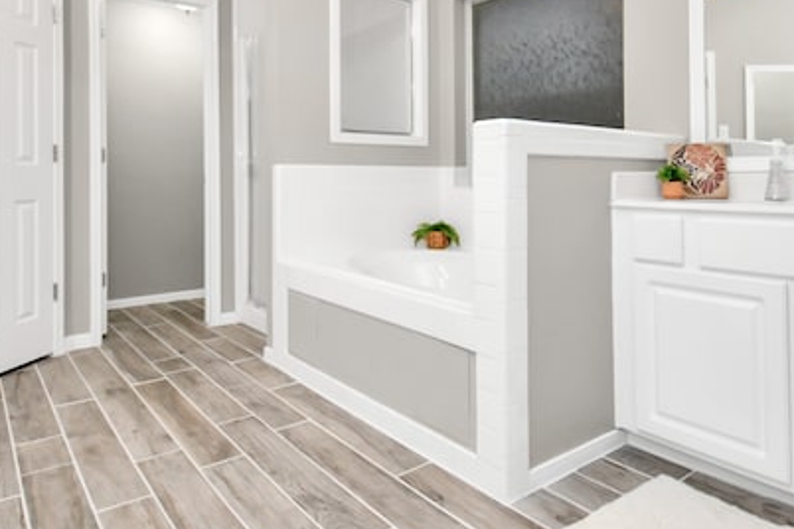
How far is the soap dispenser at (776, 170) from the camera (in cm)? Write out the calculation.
Edges: (776, 138), (776, 202)
Physical size ≈ 22.0 cm
Apparent size = 202 − 138 = 64 px
Focal length ≈ 580 px
Distance from the camera = focal length × physical size / apparent size = 580 × 22.0 / 64 = 199.4 cm
